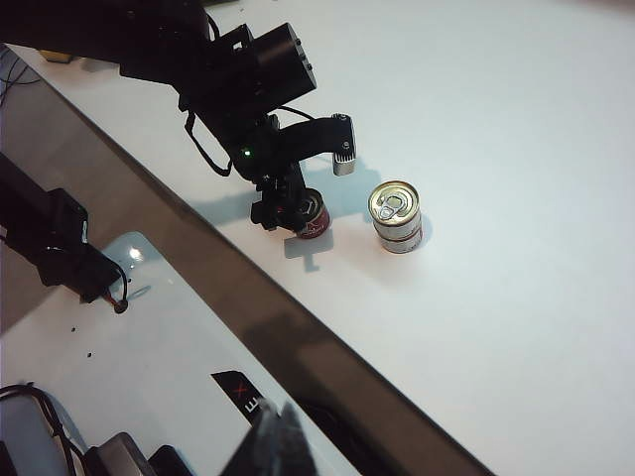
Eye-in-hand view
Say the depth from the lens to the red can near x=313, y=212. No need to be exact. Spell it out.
Twenty-one inches.
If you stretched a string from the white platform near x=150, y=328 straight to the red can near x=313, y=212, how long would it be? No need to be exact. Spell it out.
Ten inches.
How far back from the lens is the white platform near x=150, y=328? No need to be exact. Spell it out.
Twenty-two inches.
